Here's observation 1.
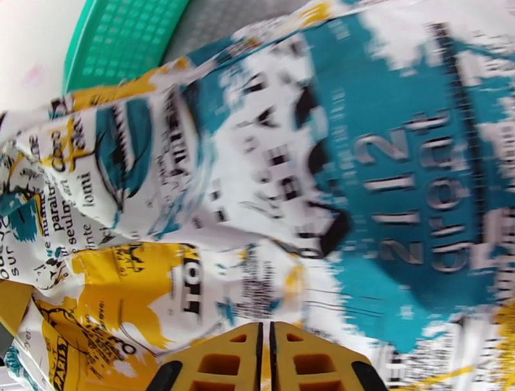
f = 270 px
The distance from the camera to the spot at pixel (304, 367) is 6.9 cm.
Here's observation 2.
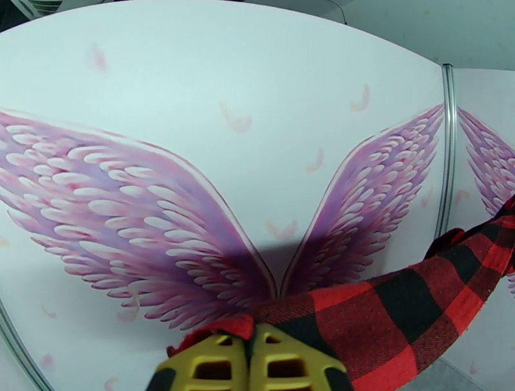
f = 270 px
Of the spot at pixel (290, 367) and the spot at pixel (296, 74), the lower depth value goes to the spot at pixel (290, 367).
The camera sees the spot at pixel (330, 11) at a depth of 94.2 cm.
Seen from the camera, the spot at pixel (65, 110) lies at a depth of 31.0 cm.
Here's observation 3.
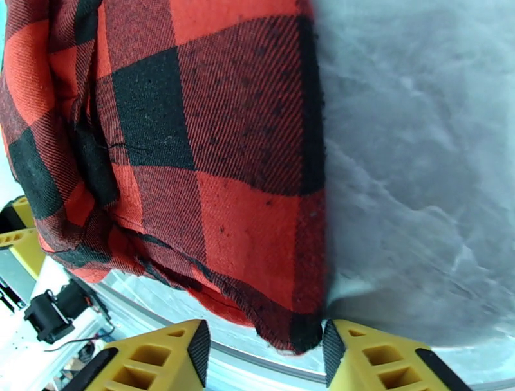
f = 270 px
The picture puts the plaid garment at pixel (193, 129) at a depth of 7.4 cm.
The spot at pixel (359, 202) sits 6.6 cm from the camera.
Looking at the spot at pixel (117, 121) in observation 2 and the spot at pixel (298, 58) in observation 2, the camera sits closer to the spot at pixel (117, 121) in observation 2.
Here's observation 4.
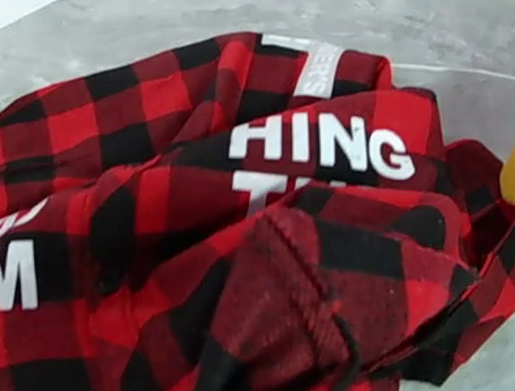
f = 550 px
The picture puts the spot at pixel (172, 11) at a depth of 45.6 cm.
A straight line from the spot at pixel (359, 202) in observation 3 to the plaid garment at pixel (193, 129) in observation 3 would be 4.9 cm long.
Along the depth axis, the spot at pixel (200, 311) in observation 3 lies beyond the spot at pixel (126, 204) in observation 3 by 3.8 cm.
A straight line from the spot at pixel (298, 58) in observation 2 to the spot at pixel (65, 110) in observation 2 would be 39.8 cm long.
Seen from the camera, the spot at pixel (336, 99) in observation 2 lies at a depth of 47.5 cm.
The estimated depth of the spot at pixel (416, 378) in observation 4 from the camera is 29.4 cm.
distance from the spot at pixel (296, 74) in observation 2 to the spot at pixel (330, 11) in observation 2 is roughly 86.1 cm
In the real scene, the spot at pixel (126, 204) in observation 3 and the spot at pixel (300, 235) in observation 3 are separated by 8.3 cm, point to point.
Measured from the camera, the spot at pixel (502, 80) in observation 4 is 41.9 cm away.
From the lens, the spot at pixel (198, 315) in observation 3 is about 15.7 cm away.
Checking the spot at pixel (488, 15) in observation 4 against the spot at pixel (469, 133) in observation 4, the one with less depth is the spot at pixel (469, 133) in observation 4.
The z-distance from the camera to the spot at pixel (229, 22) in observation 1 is 18.4 cm.
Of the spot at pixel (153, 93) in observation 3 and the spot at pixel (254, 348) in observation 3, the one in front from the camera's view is the spot at pixel (153, 93) in observation 3.
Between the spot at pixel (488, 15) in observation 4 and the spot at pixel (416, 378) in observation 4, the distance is 34.6 cm.
